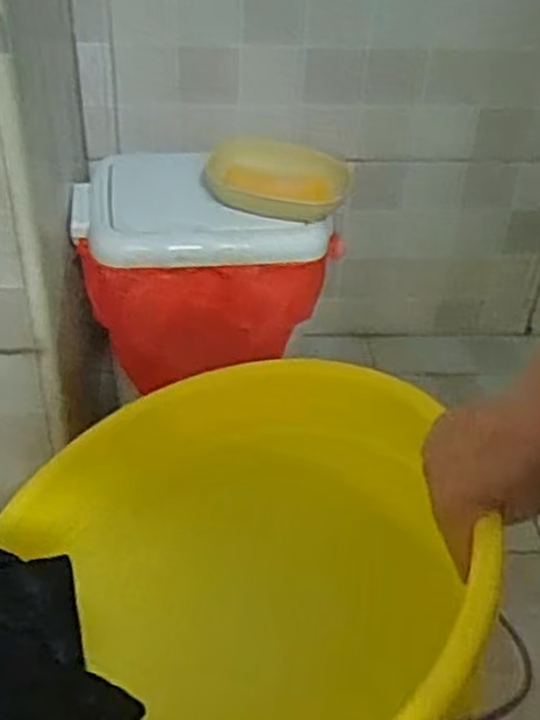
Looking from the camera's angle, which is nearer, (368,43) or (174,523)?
(174,523)

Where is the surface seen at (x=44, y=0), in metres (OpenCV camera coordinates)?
(-0.254, -0.405, 0.909)

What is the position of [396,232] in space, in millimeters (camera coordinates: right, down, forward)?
(178, -180, 1172)

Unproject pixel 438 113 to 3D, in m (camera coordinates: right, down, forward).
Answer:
(0.213, -0.313, 1.046)

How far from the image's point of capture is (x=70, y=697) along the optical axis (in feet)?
1.182

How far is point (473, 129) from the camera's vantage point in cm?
106.5

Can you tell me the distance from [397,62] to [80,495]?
0.642 meters

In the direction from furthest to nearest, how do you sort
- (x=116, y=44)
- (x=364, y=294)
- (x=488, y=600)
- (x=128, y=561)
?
(x=364, y=294)
(x=116, y=44)
(x=128, y=561)
(x=488, y=600)

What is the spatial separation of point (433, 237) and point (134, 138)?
0.443 metres

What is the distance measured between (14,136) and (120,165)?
0.981ft

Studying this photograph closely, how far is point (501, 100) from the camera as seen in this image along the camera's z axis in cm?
104.7

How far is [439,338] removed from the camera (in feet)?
4.279

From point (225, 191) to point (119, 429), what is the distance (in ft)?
1.053

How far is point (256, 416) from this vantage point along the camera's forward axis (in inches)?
26.58

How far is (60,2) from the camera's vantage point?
36.27 inches

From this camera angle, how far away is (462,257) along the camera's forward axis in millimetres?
1214

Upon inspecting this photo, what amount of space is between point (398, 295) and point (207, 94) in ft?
1.400

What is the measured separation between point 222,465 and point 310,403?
3.65 inches

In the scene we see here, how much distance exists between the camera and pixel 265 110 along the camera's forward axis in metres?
1.034

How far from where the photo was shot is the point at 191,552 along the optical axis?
2.354 ft

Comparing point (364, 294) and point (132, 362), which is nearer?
point (132, 362)

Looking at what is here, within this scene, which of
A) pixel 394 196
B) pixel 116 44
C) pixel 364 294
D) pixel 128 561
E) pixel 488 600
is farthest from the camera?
pixel 364 294

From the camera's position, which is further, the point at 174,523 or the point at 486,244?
the point at 486,244
